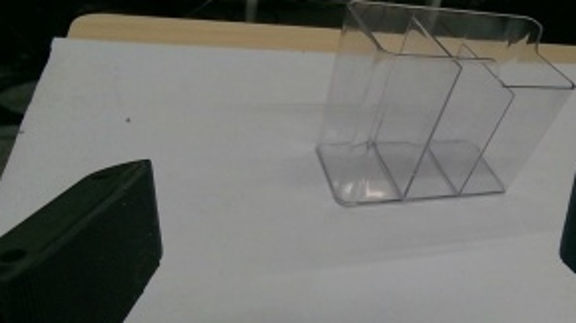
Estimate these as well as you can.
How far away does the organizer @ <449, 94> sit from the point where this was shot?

About 22.4 cm.

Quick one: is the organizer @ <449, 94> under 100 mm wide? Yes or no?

No.

